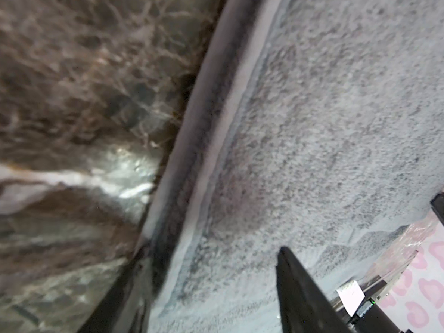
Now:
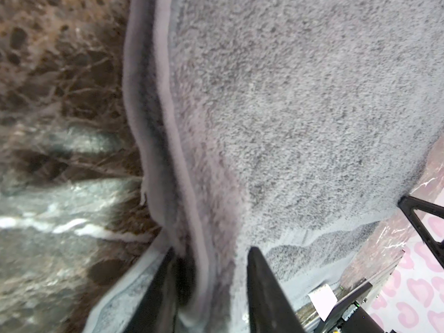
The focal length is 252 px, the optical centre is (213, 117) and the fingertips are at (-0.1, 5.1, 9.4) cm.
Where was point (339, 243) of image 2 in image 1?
[374, 241]
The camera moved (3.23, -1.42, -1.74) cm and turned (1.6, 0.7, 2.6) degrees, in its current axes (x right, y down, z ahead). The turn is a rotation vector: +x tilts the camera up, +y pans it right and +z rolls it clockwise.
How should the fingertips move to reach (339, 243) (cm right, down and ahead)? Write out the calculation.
Same point in image 1: (374, 241)
Lens distortion: small
Without the rotation = (374, 241) rotated by (-1.6, -0.7, -2.6) degrees = (378, 241)
Parallax in x = 378 - 339 = 39 px
Pixels from centre = 378 - 213 = 165 px
Depth = (focal length * move right - pixels from centre * move ahead) / parallax = (252 * 3.23 - 165 * (-1.74)) / 39 = (813.96 - (-287.1)) / 39 = 1101.06 / 39 = 28.2 cm
Right of the camera: about 14.2 cm
Down from the camera: about 13.3 cm
Offset = (right, down, depth) - fingertips = (14.2, 13.3, 28.2) - (-0.1, 5.1, 9.4) = (14.3, 8.2, 18.8) cm
Is that point where the fingertips would close? no
